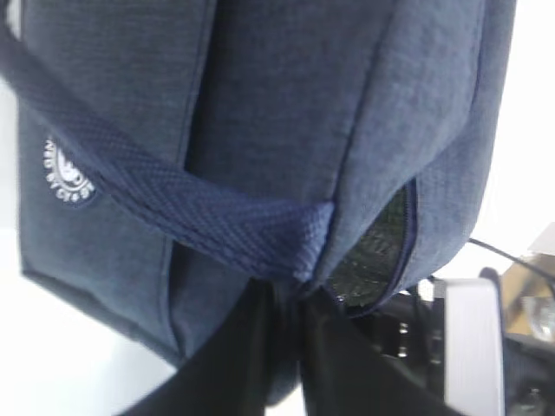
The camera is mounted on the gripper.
Q1. What's the front-to-back distance from the point at column 179, row 215 to the point at column 508, row 148, relative to the camera?
(a) 14.8 inches
(b) 3.4 inches
(c) 7.1 inches
A1. a

Q2. What's the front-to-back distance from the point at column 380, row 401 to the point at column 43, row 366, relative to the camera?
(a) 7.4 inches
(b) 4.8 inches
A2. a

Q3. What's the front-to-back distance from the point at column 66, row 360 to the point at column 485, row 254, relative to the camera?
(a) 8.6 inches
(b) 16.1 inches
A3. a

